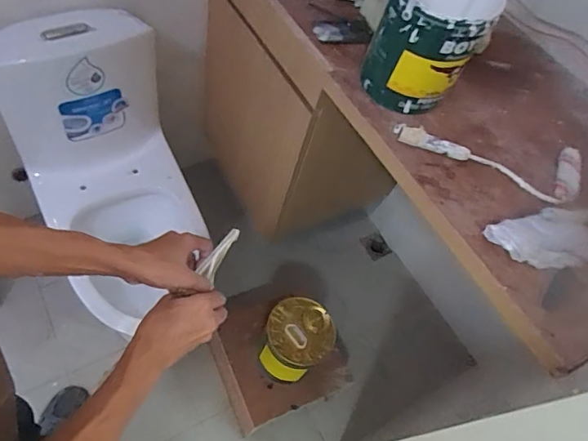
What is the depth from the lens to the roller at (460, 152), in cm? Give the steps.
Edge pixels: (398, 141), (581, 166)
Real size across the view ≈ 31.3 cm
Apparent size = √((581 - 398)² + (166 - 141)²) = 185 px
Focal length ≈ 460 px
Distance = focal length × real size / apparent size = 460 × 31.3 / 185 = 77.8 cm
